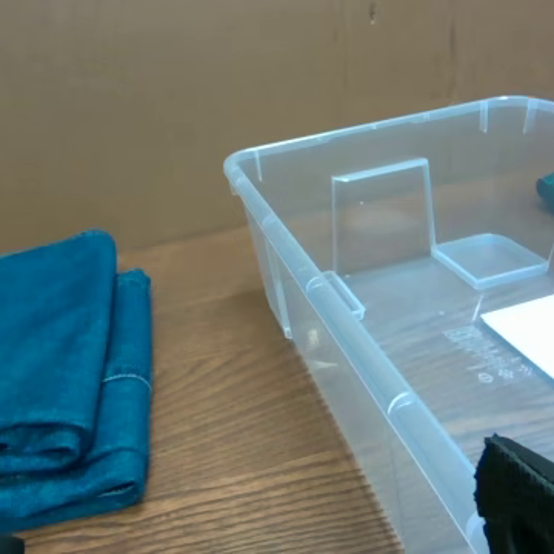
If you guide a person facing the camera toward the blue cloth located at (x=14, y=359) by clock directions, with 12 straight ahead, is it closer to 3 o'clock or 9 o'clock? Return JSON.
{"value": "3 o'clock"}
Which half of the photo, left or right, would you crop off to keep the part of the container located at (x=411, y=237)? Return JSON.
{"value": "left"}
